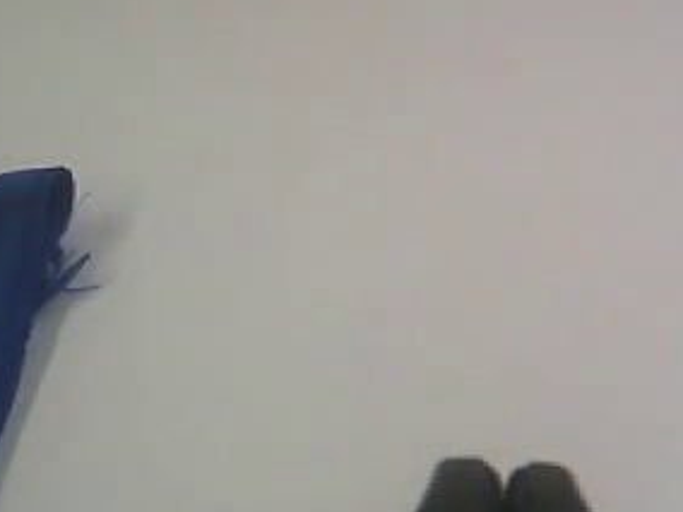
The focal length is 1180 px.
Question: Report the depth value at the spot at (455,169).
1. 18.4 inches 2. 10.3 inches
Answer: 1

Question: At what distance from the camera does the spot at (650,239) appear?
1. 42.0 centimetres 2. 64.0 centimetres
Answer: 1

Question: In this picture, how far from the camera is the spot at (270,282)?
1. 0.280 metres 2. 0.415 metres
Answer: 2

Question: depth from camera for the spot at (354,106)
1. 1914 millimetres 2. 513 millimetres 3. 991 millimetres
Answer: 2

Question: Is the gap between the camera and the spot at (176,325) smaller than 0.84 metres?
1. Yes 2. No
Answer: 1

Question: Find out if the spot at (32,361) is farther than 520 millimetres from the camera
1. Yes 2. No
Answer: 2

